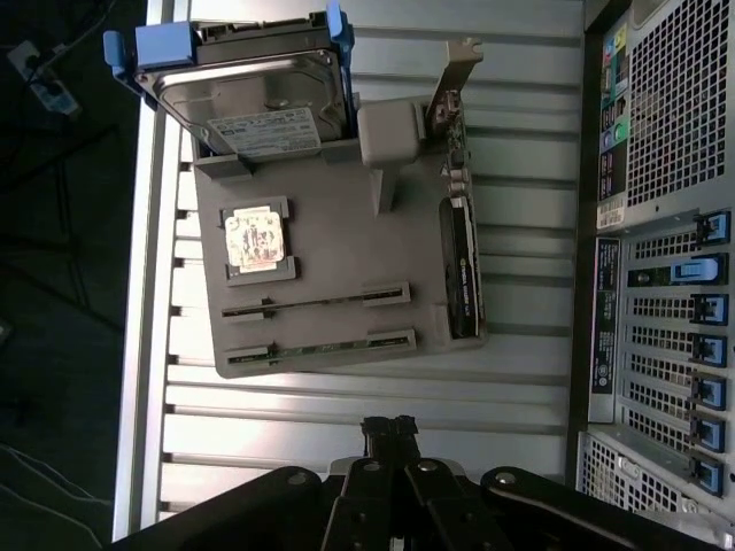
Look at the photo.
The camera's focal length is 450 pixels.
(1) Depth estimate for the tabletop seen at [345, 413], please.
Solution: It's roughly 36 cm from the lens.
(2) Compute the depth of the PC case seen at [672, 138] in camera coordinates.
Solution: That's 26 cm.
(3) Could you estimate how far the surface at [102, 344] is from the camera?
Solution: Around 122 cm.
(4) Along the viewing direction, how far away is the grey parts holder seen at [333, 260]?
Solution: Maybe 36 cm.
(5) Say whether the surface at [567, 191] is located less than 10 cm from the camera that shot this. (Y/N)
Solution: N.
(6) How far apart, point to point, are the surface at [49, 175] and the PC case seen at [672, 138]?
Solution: It comes to 143 cm.
